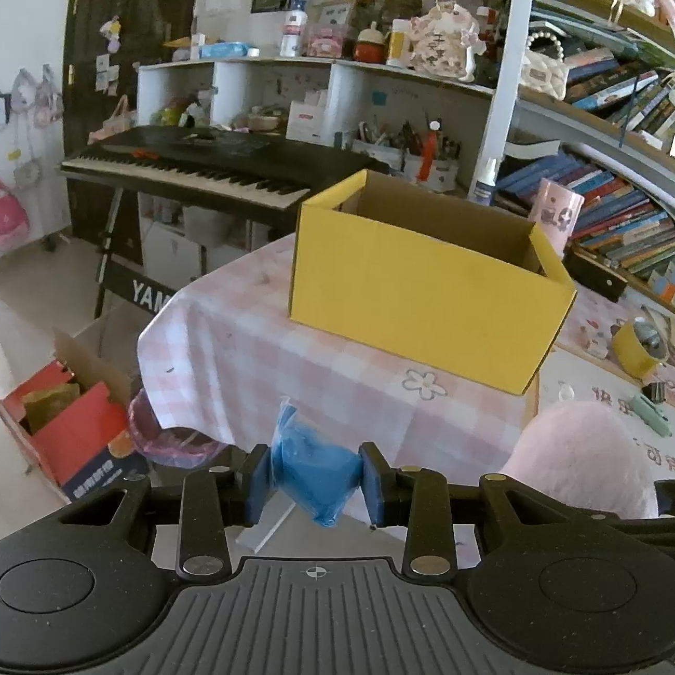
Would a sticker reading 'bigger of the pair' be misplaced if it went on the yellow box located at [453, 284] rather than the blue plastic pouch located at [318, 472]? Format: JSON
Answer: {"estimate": "no"}
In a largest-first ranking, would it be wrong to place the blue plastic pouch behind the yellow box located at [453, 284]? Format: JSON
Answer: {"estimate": "no"}
